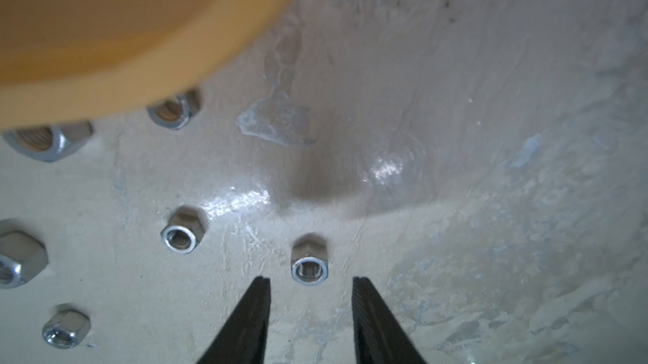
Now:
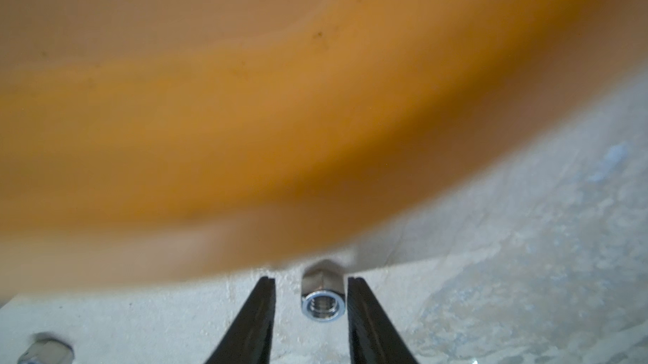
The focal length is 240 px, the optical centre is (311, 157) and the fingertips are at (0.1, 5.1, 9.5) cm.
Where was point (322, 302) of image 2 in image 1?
[308, 269]
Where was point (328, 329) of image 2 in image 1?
[311, 297]
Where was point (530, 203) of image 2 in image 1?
[469, 185]
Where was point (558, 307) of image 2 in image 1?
[503, 276]
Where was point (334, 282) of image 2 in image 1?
[320, 253]
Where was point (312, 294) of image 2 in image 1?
[300, 260]
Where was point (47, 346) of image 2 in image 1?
[67, 315]
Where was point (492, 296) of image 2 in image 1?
[447, 266]
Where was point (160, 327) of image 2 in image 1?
[166, 298]
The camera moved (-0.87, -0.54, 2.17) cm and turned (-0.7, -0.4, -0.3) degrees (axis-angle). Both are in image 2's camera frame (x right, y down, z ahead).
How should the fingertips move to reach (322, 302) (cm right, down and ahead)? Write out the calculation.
In image 1: (308, 269)
Lens distortion: small
Corrected for the turn = (308, 269) rotated by (0.7, 0.4, 0.3) degrees = (309, 265)
Shift in y = 265 - 302 = -37 px
Pixels from centre = 265 - 157 = 108 px
Depth = (focal length · move down - pixels from centre · move ahead) / shift = (240 · (-0.54) - 108 · 2.17) / (-37) = (-129.6 - 234.36) / (-37) = -363.96 / (-37) = 9.8 cm
Right of the camera ≈ 0.4 cm
Down from the camera ≈ 5.6 cm
From the fingertips = (right, down, depth) - fingertips = (0.4, 5.6, 9.8) - (0.1, 5.1, 9.5) = (0.3, 0.5, 0.3) cm
Between the fingers? yes
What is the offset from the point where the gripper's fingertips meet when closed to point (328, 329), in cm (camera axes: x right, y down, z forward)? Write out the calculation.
In image 1: (311, 297)
Lens distortion: small
Corrected for the turn = (311, 297) rotated by (0.7, 0.4, 0.3) degrees = (312, 293)
Shift in y = 293 - 329 = -36 px
Pixels from centre = 293 - 157 = 136 px
Depth = (focal length · move down - pixels from centre · move ahead) / shift = (240 · (-0.54) - 136 · 2.17) / (-36) = (-129.6 - 295.12) / (-36) = -424.72 / (-36) = 11.8 cm
Right of the camera ≈ 0.9 cm
Down from the camera ≈ 7.9 cm
From the fingertips = (right, down, depth) - fingertips = (0.9, 7.9, 11.8) - (0.1, 5.1, 9.5) = (0.8, 2.8, 2.3) cm
Between the fingers? no
